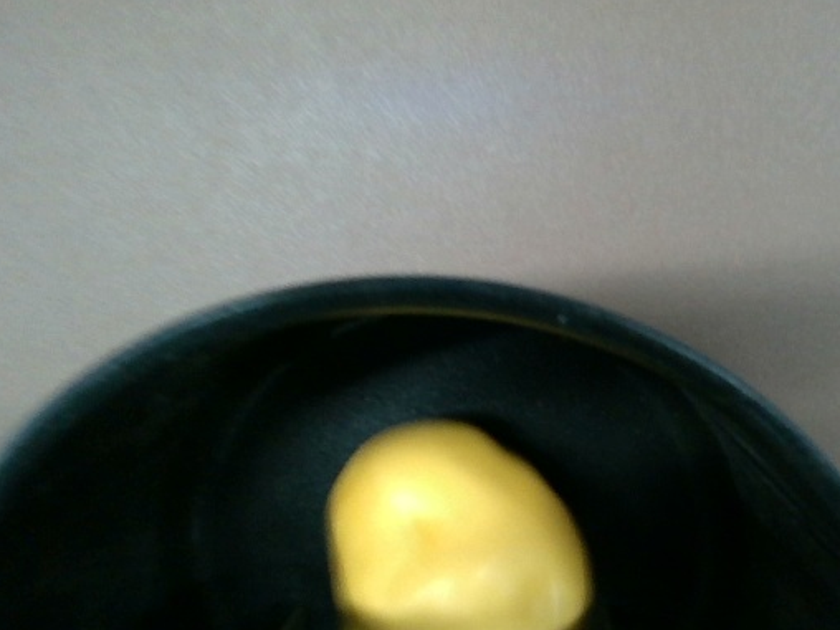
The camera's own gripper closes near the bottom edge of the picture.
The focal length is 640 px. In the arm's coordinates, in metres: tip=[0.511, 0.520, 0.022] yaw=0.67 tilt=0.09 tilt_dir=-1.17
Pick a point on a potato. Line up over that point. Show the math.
Potato: pixel (460, 576)
Where the gripper would land: (458, 629)
Gap right in the image ~ 0.003 m
Gap up in the image ~ 0.027 m
Image right, in the arm's axes = (cos(yaw), sin(yaw)) = (cos(0.67), sin(0.67)) = (0.784, 0.621)
Image up, in the arm's axes = (-sin(yaw), cos(yaw)) = (-0.621, 0.784)
Move = gap right * image right + gap up * image up = 0.003 * (0.784, 0.621) + 0.027 * (-0.621, 0.784) = (-0.014, 0.023) m
New position = tip + move = (0.511, 0.520) + (-0.014, 0.023) = (0.497, 0.543) m
Distance to move = sqrt((-0.014)**2 + 0.023**2) = 0.027 m
Lined up to begin with (within 0.02 m)? 0.027 >= 0.02, so no
